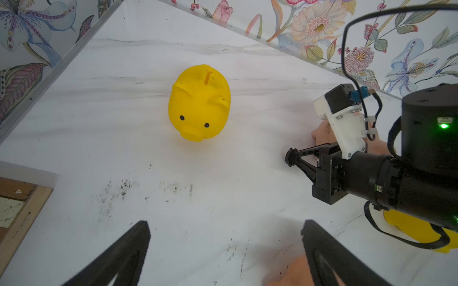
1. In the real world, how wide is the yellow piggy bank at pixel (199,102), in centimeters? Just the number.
8.6
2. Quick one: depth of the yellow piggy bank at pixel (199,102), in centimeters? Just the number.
21.9
